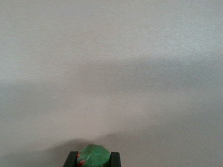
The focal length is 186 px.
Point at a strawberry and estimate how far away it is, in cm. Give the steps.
Location: (93, 166)
Edge pixels: (77, 166), (110, 166)
Size in pixels = 110 - 77 = 33 px
Real size ≈ 2.6 cm
Depth = focal length * real size / size in pixels = 186 * 2.6 / 33 = 14.7 cm
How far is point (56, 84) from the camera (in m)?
0.166
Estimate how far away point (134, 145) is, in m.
0.183
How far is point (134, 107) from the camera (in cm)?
17.7
